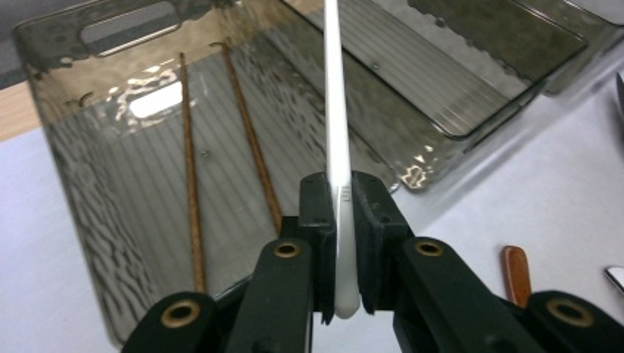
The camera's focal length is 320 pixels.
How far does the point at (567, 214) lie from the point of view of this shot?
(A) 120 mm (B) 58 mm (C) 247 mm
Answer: C
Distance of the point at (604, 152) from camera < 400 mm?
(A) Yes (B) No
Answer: A
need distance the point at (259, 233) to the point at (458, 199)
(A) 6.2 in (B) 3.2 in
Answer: A
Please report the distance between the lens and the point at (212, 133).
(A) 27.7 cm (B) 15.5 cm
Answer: A
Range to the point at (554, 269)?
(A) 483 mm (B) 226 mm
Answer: B
